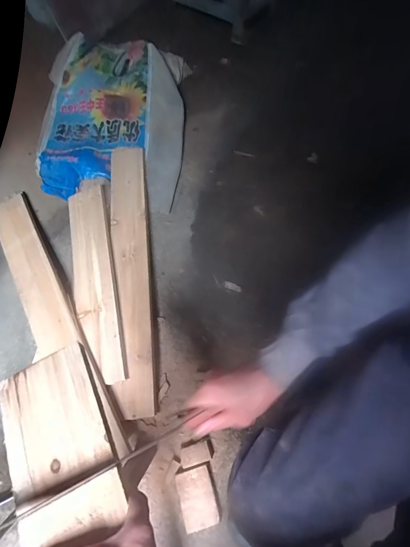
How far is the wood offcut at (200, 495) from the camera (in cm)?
73.5
